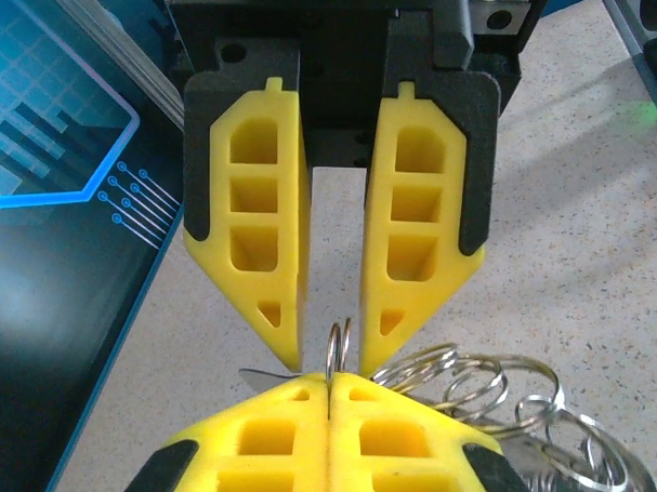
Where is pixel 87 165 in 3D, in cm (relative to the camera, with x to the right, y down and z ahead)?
(-40.1, -13.3, 68.9)

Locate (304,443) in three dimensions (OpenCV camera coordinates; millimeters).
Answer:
(-4, 30, 64)

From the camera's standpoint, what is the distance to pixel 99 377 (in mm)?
636

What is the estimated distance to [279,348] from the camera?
0.309 feet

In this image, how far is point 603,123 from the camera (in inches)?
16.45

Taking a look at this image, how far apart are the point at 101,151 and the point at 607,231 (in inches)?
29.07

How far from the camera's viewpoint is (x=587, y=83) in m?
0.459

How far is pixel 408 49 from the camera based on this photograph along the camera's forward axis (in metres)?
0.094

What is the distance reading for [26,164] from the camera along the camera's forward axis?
60.9cm

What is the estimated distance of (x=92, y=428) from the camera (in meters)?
0.555

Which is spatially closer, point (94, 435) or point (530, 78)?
point (530, 78)

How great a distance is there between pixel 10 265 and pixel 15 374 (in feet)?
0.482

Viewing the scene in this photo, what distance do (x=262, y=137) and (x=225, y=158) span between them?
11 mm

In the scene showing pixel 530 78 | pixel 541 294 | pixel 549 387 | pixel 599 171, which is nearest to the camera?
pixel 549 387

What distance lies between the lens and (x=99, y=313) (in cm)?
66.0

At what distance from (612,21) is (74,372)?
2.790 ft

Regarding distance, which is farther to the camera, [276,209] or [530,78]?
[530,78]

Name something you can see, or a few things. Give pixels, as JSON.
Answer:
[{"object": "keyring", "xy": [464, 377]}]
